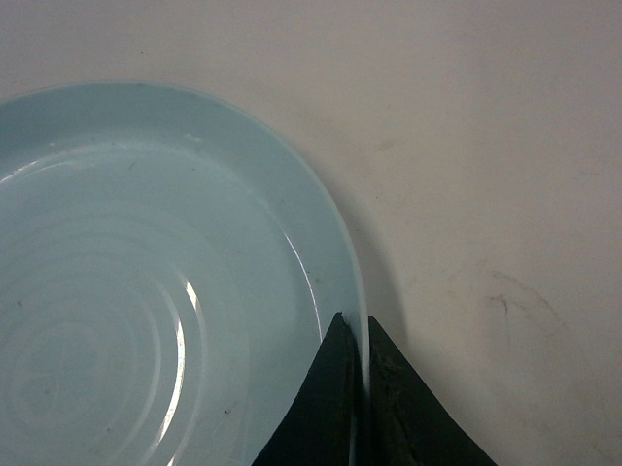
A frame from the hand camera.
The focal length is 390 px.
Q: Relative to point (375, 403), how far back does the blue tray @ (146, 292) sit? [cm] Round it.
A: 4
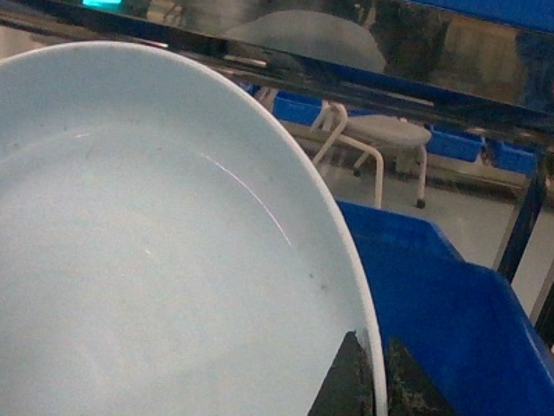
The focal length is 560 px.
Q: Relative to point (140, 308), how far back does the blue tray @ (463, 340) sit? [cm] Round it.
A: 54
